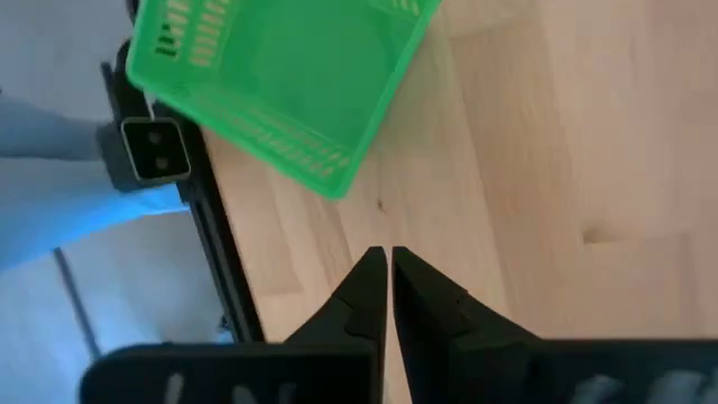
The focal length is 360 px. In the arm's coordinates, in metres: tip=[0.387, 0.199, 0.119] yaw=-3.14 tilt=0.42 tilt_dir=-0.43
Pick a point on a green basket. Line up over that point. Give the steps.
Green basket: at (281, 71)
Going straight down, the gripper lands at: (452, 195)
Offset right in the picture ~ -0.116 m
Offset up in the picture ~ 0.079 m
Picture right, in the arm's axes = (cos(yaw), sin(yaw)) = (cos(-3.14), sin(-3.14)) = (-1.000, -0.002)
Picture up, in the arm's axes = (-sin(yaw), cos(yaw)) = (0.002, -1.000)
Move = offset right * picture right + offset up * picture up = -0.116 * (-1.000, -0.002) + 0.079 * (0.002, -1.000) = (0.116, -0.079) m
Target = tip + move = (0.387, 0.199) + (0.116, -0.079) = (0.503, 0.120) m
Length of the move = sqrt(0.116**2 + (-0.079)**2) = 0.140 m
Lined up to begin with (within 0.02 m)? 0.140 >= 0.02, so no
